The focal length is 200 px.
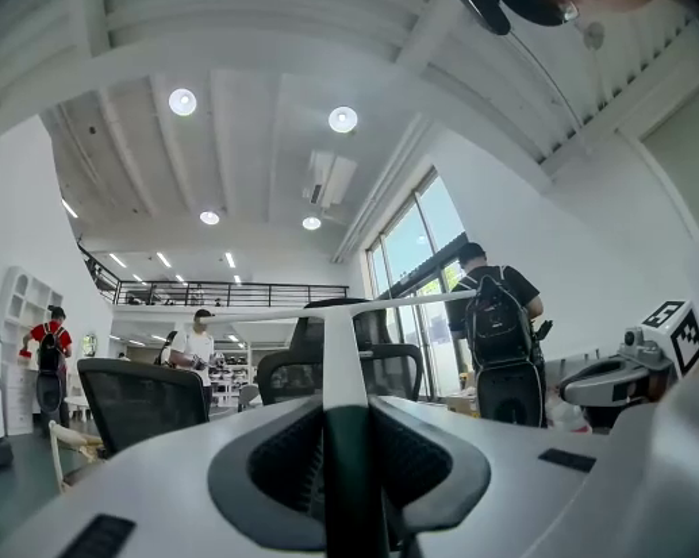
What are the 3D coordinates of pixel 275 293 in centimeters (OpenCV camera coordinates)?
(-225.7, 43.6, 593.6)

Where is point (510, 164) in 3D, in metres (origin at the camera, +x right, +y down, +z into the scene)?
(1.398, -1.024, 1.415)

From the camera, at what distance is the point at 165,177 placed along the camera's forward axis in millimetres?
4090

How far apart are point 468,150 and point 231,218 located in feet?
21.701

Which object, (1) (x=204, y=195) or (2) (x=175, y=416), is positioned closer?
(2) (x=175, y=416)

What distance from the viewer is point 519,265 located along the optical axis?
6.547ft

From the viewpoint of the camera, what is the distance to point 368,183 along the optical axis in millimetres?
5154

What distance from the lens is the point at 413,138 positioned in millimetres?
3524

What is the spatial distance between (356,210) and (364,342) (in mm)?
5787

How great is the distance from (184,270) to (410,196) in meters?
7.030

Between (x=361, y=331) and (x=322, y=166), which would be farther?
(x=322, y=166)

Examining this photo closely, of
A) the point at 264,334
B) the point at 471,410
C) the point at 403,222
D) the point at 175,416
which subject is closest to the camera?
the point at 175,416

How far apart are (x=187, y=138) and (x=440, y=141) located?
5.521 m

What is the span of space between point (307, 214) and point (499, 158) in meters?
5.553

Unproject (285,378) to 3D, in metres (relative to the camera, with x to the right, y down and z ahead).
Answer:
(-0.169, 0.266, 0.488)

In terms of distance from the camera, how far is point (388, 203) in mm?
4641

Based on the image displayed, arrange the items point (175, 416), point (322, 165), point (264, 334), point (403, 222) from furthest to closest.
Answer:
1. point (264, 334)
2. point (403, 222)
3. point (322, 165)
4. point (175, 416)

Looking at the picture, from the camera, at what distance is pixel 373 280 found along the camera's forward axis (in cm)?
586.0

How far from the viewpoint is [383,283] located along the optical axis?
5.464 meters

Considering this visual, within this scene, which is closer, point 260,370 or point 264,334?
point 260,370

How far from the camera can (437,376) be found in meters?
3.452

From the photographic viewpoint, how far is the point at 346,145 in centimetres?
423.8

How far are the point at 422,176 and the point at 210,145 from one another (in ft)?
16.401
